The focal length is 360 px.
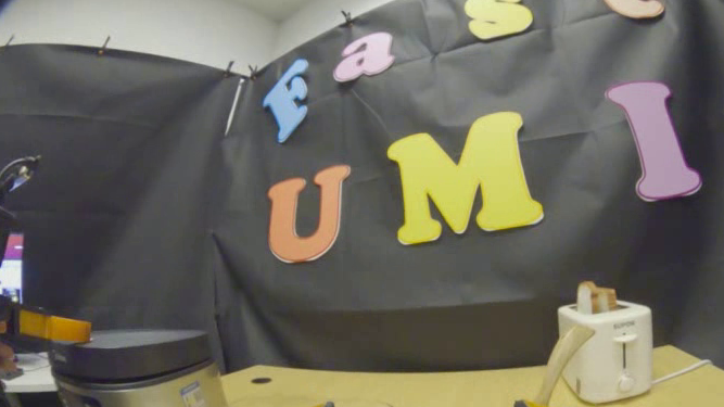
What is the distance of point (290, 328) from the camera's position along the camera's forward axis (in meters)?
1.05

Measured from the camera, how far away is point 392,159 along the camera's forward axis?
974mm

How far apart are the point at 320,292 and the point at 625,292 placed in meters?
0.80

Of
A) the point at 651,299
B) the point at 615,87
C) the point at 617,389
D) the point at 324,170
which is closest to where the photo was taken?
the point at 617,389

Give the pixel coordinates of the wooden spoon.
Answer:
[560,365]

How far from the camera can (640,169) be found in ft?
1.96

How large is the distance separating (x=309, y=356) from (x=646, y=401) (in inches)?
36.19

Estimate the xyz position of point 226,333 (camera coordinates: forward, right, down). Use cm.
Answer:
(123.3, -54.6, 53.4)

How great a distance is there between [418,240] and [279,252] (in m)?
0.50

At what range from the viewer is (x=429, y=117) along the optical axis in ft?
3.08

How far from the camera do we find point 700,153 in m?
0.52

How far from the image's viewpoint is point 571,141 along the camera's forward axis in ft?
2.31

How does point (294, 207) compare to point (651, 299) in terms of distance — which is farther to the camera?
point (294, 207)

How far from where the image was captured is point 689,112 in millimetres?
537

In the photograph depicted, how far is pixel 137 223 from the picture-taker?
3.882 feet

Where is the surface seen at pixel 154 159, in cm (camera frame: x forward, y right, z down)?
(128.0, -84.7, -25.1)

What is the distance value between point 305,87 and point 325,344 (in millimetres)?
1021

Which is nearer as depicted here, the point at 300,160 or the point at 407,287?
the point at 407,287
